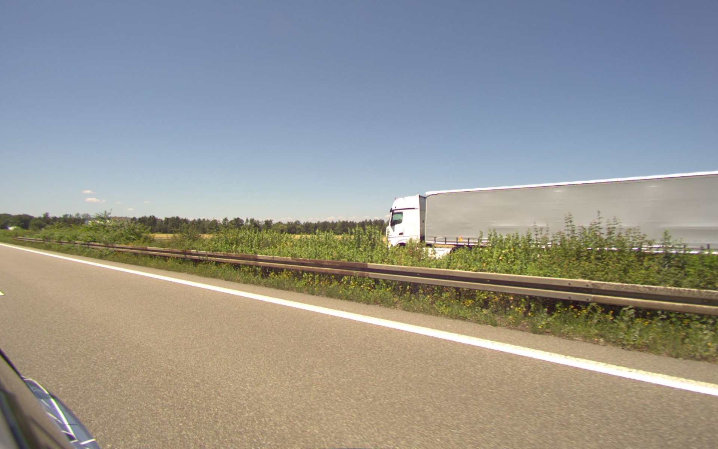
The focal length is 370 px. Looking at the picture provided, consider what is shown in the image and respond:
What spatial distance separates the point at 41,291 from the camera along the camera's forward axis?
29.8 ft

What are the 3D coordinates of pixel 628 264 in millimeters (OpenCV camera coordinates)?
(4106, 602, 5567)

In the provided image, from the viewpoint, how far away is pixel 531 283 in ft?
18.6

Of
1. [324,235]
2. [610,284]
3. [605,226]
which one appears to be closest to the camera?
[610,284]

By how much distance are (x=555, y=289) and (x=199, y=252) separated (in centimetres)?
1070

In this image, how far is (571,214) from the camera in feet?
22.0

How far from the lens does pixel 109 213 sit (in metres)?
24.7

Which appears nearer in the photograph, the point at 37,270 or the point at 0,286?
the point at 0,286

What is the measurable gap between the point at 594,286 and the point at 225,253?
9829mm

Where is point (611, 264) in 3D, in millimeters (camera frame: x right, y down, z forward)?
(3826, 596, 5521)

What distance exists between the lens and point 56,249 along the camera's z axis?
83.2ft

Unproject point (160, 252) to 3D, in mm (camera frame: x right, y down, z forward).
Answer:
(-7682, 1146, 14875)

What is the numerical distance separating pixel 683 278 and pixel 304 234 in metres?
9.35

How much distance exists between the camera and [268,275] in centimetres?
1197

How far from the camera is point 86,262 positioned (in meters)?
17.0

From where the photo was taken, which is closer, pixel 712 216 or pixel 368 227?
pixel 368 227

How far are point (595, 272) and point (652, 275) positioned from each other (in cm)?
78

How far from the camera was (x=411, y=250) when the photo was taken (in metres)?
8.59

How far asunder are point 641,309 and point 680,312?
62 cm

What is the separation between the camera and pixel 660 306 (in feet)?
15.4

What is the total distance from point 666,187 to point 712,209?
1.52m

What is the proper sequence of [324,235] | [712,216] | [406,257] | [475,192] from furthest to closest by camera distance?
1. [475,192]
2. [712,216]
3. [324,235]
4. [406,257]

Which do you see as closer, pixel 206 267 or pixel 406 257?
pixel 406 257
